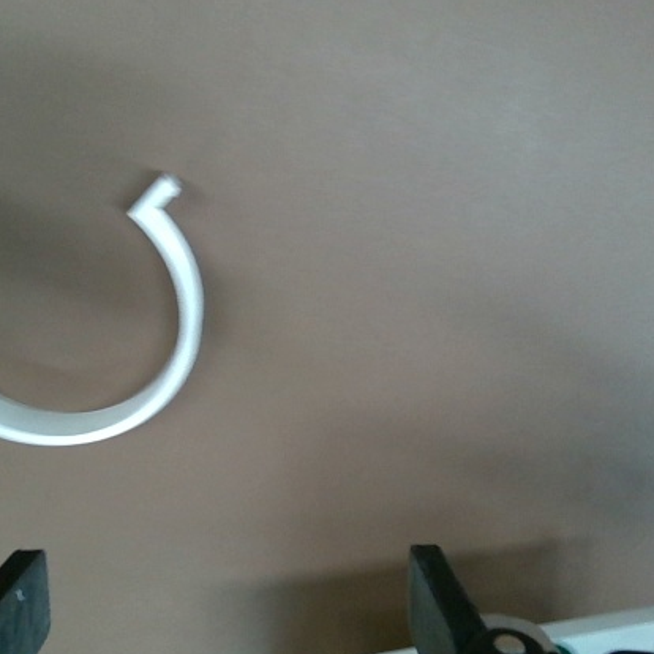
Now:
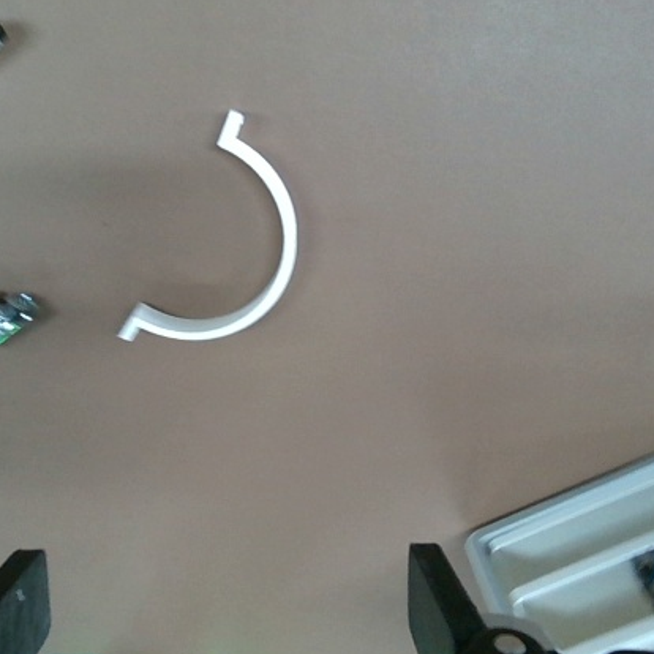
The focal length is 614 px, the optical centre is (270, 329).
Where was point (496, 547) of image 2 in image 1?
out of view
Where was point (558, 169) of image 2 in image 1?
[509, 377]
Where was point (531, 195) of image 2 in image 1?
[472, 393]
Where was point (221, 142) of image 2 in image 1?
[134, 212]
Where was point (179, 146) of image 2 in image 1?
[77, 187]
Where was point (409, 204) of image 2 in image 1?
[339, 359]
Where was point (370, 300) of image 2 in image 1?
[253, 450]
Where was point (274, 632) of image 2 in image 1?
out of view
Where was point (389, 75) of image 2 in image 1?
[372, 206]
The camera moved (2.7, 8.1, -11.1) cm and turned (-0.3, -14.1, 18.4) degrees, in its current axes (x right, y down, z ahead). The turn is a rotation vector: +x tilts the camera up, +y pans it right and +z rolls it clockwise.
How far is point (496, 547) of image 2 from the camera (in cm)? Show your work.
In image 1: out of view, so can't triangulate
Depth by eye: about 54.0 cm
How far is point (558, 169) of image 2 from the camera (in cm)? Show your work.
In image 1: (509, 377)
Lens distortion: small
With the camera's turn undone = (509, 377) rotated by (0.3, 14.1, -18.4) degrees = (706, 265)
Shift in x = 706 - 558 = 148 px
Pixels from centre = 706 - 270 = 436 px
Depth = (focal length * move right - pixels from centre * move ahead) / shift = (614 * 2.7 - 436 * (-11.1)) / 148 = (1657.8 - (-4839.6)) / 148 = 6497.4 / 148 = 43.9 cm
